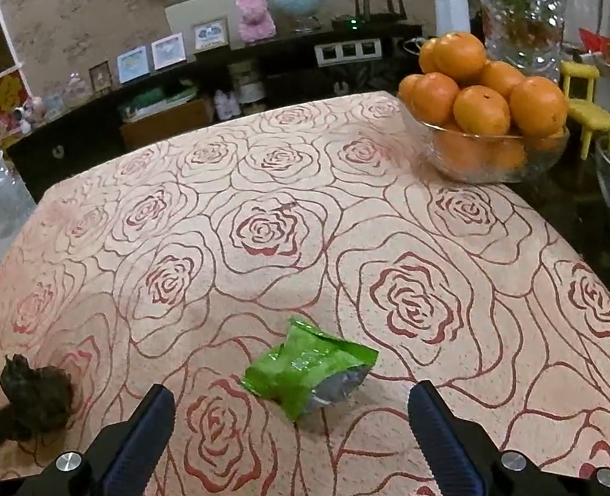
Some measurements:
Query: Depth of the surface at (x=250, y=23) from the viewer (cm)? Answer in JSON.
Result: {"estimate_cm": 111.7}
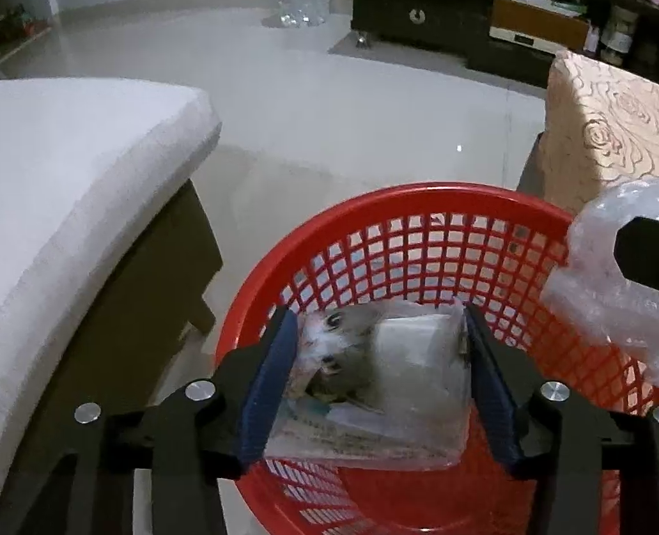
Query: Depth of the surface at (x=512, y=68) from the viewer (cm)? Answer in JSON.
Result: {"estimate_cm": 117.3}
